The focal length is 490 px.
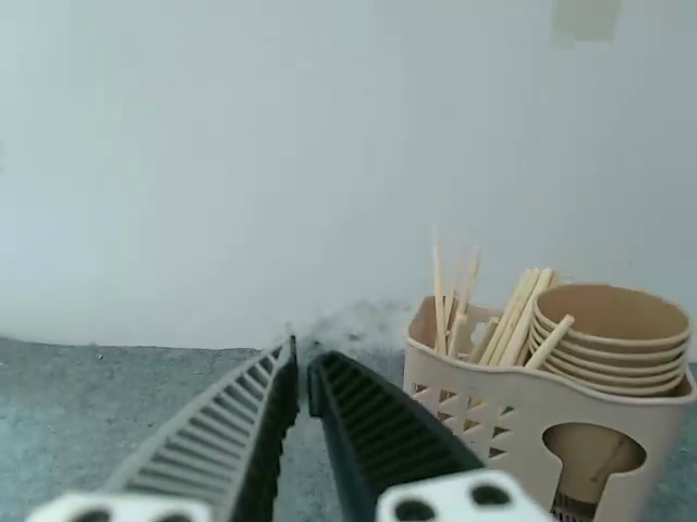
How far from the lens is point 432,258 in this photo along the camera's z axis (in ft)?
1.638

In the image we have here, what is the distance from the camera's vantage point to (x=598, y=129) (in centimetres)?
43.2

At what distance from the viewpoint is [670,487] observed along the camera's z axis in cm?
35.9

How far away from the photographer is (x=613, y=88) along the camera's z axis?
1.373 feet

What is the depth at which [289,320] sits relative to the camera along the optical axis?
0.539m

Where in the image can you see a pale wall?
[326,141]

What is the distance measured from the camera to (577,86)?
1.368 feet
